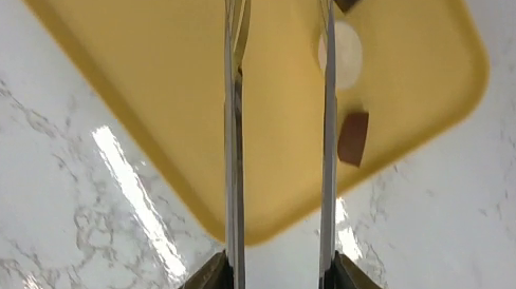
<question>Measure how far the yellow tray at (134,16) is from the gripper's fingertips.
1: 3.8 inches 2: 5.4 inches 3: 7.6 inches</question>
<answer>3: 7.6 inches</answer>
